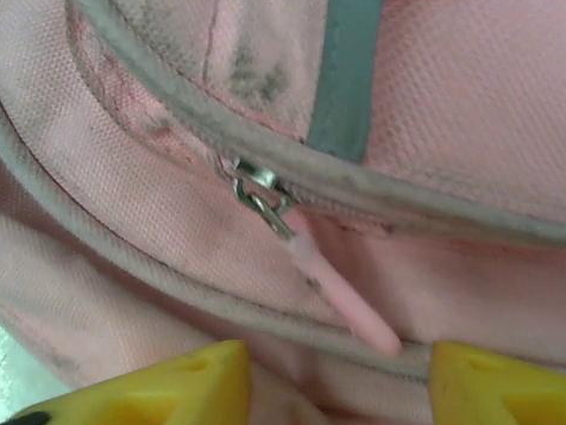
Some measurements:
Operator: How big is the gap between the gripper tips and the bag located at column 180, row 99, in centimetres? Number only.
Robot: 5.9
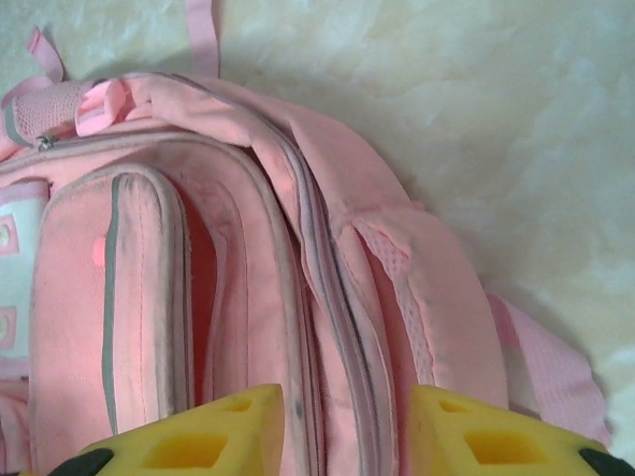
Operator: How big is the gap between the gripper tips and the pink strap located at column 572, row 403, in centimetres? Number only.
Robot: 11.6
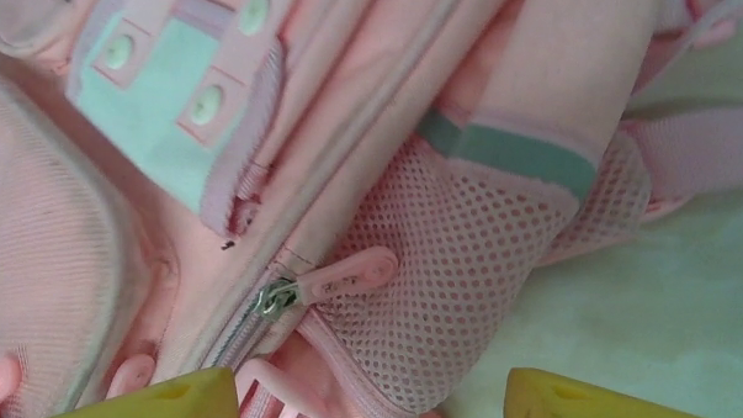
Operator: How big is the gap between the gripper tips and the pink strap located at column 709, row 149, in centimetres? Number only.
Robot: 13.4
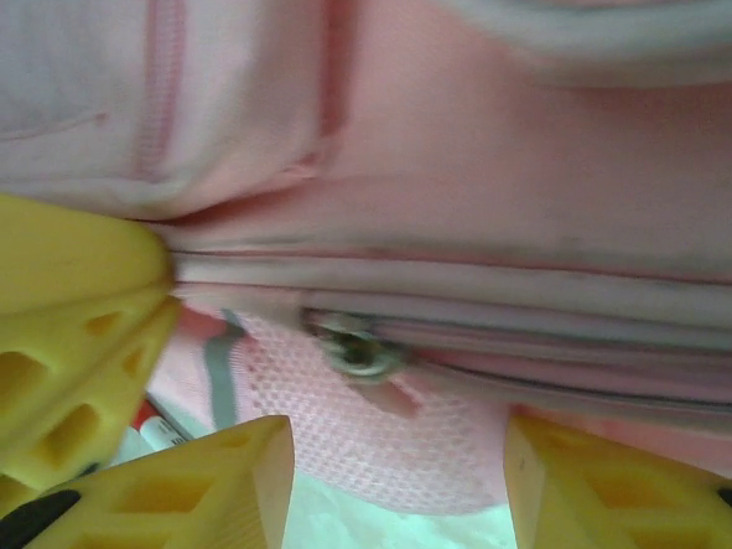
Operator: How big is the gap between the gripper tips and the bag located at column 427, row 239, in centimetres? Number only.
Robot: 4.0
